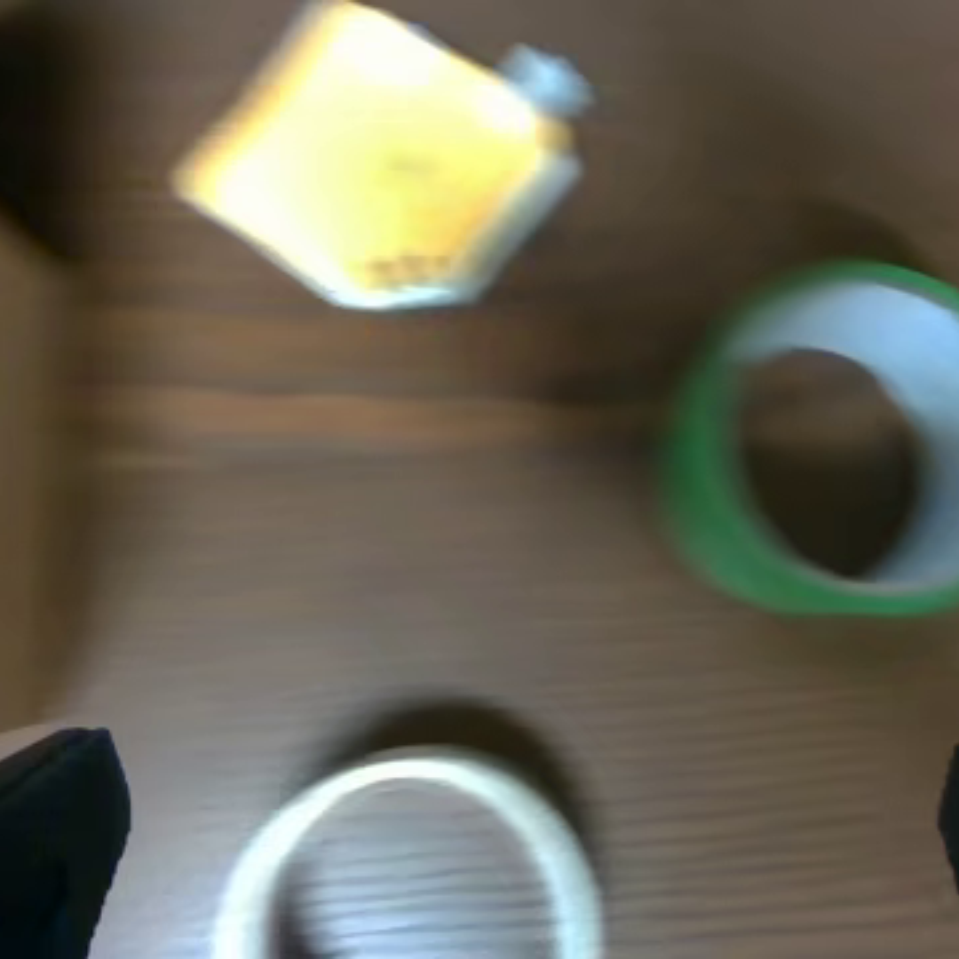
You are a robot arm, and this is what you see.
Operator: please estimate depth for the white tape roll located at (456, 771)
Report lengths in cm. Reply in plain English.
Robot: I'd say 23.7 cm.
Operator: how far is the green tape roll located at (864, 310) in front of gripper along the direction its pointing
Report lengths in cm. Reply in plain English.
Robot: 16.5 cm or so.
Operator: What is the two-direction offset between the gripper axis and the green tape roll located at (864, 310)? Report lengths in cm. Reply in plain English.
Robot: 9.2 cm right and 1.4 cm up in the tool frame.
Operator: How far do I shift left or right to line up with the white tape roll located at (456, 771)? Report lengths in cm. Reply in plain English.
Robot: Approximately 2.0 cm left.
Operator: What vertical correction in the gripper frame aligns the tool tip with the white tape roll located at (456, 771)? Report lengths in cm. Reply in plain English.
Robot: The TCP, moving up or down in the tool frame to center on the white tape roll located at (456, 771), needs to go 10.1 cm down.
